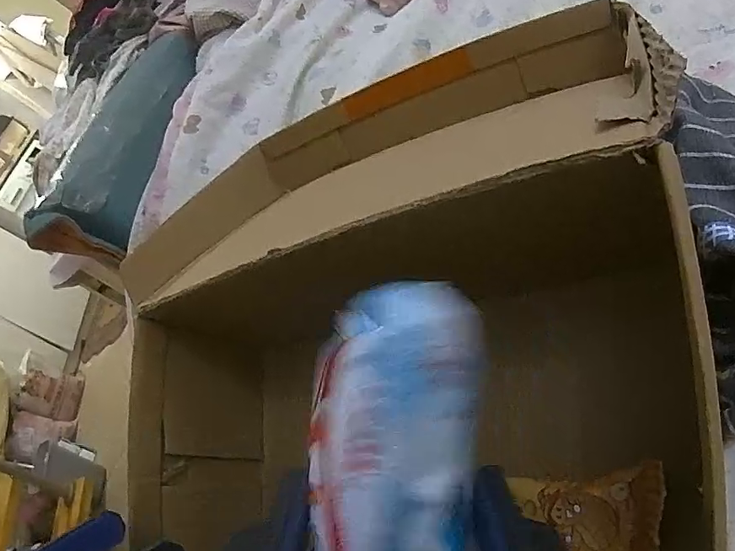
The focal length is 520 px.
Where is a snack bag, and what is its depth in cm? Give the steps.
Pixel: (399, 373)
Edges: (311, 524), (466, 533)
Size in pixels = √((466 - 311)² + (533 - 524)²) = 155 px
Actual size ≈ 3.1 cm
Distance from the camera = focal length × actual size / size in pixels = 520 × 3.1 / 155 = 10.4 cm
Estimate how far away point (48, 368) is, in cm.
204.1
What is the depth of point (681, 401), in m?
0.198
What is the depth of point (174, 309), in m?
0.272
